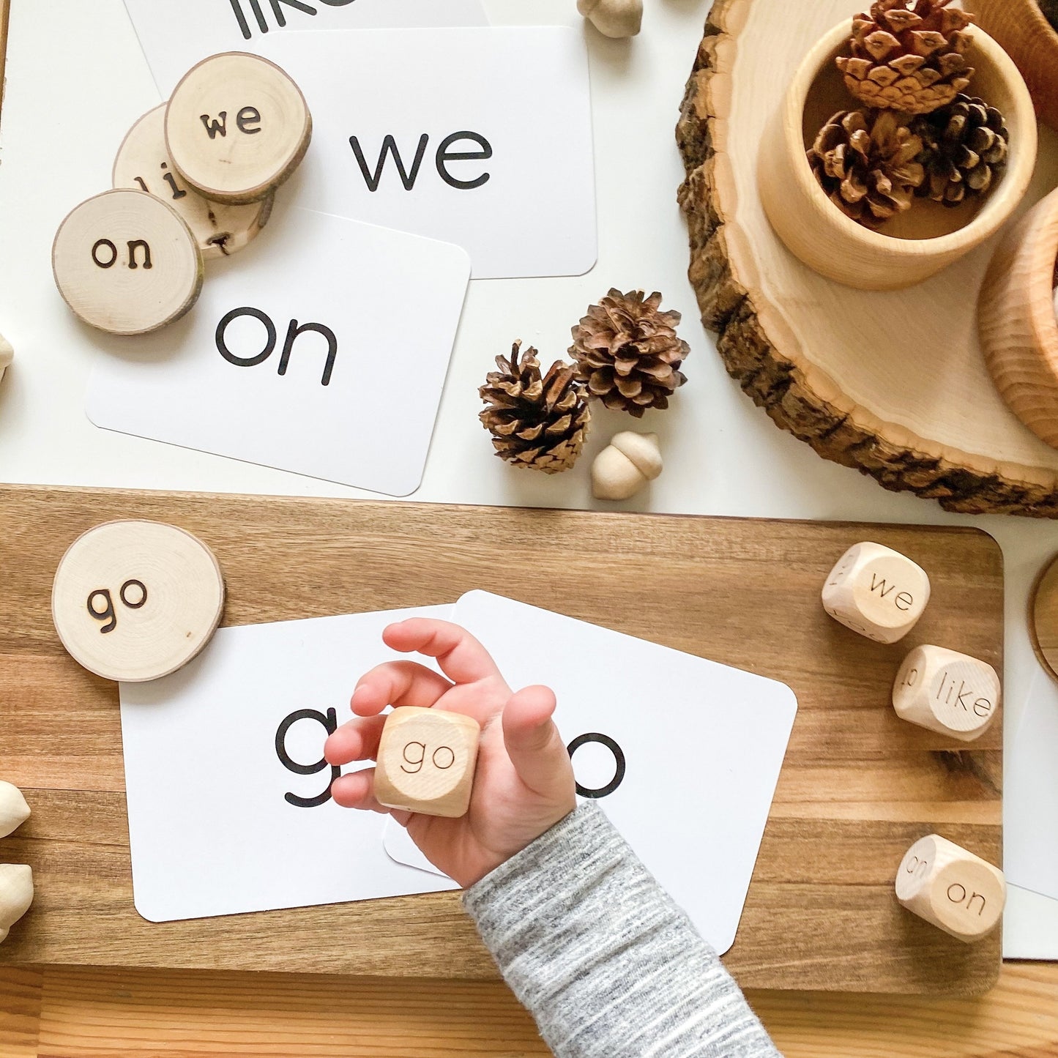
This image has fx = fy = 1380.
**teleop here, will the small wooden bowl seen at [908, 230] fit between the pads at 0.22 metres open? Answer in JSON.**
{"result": true}

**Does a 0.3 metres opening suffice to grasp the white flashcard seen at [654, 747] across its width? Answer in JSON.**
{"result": true}

